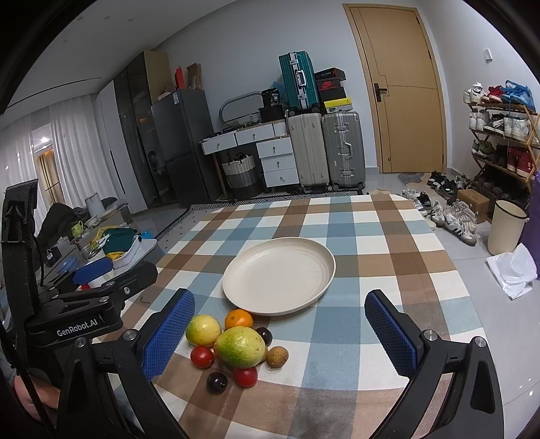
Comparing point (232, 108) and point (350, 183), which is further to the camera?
point (232, 108)

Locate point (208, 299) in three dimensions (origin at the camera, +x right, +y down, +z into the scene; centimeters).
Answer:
(-13.1, 11.9, 35.1)

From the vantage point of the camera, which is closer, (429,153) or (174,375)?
(174,375)

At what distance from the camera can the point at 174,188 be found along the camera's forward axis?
2.364 m

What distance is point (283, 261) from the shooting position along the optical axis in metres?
0.401

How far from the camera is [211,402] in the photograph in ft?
0.594

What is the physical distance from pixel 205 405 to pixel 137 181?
3.383 metres

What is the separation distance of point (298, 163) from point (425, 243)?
169.4 centimetres

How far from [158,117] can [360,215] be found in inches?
99.90

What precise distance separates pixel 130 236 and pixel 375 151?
2396 millimetres

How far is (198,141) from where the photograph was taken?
2078 mm

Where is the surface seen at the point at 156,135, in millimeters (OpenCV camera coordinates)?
(-1641, -1309, 2156)

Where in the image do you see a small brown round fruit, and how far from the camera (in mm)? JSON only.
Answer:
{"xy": [277, 356], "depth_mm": 212}

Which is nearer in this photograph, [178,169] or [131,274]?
[131,274]

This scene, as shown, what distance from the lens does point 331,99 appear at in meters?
1.593

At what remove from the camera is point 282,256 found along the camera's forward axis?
414 mm

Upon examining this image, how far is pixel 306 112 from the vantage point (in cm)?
168.0

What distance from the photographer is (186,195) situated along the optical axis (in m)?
2.375
